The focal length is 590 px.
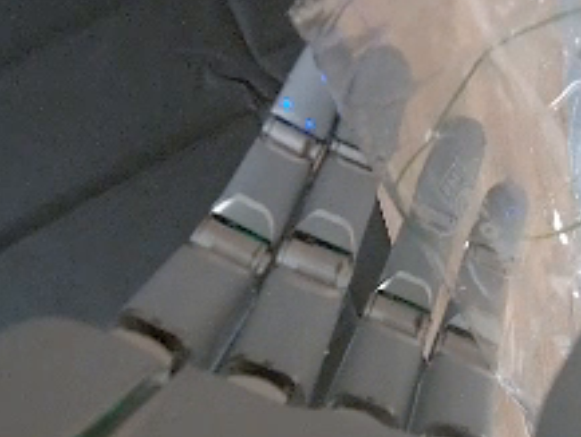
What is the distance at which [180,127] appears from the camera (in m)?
0.505

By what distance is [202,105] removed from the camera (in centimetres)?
50.9

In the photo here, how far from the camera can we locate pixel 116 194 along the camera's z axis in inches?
19.50

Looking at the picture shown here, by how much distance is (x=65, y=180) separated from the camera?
47.6 centimetres

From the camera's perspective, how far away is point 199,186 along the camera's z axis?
1.719ft

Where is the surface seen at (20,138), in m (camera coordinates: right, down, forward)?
(-0.173, -0.047, 0.458)

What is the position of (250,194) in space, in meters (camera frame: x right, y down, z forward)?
(-0.006, -0.004, 0.114)

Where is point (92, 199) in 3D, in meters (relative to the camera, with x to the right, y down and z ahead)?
(-0.139, -0.010, 0.487)

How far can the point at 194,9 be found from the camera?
0.490 metres

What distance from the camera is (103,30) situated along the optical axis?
0.466m

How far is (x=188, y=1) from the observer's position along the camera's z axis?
48.8 cm

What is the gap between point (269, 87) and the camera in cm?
53.4
